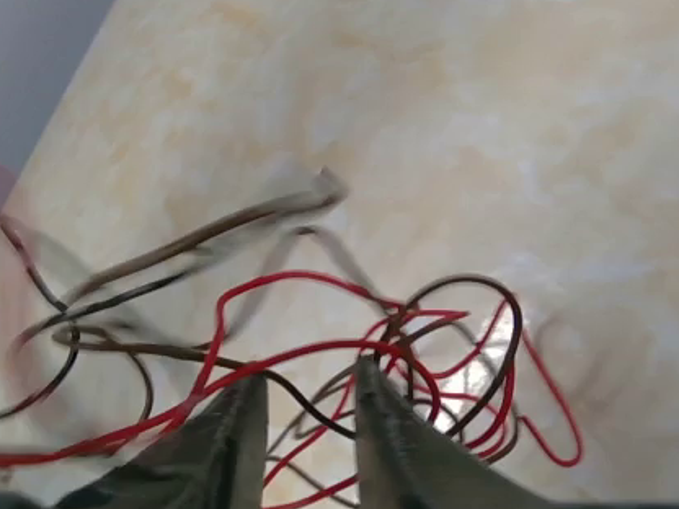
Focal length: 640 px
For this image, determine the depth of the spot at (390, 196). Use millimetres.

about 268 millimetres

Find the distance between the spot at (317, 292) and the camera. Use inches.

about 11 inches

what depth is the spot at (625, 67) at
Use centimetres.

about 22 centimetres

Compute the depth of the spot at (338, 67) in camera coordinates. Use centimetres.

about 31 centimetres

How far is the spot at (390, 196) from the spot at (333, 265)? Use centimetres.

about 4 centimetres

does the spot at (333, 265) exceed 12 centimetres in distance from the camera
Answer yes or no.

yes

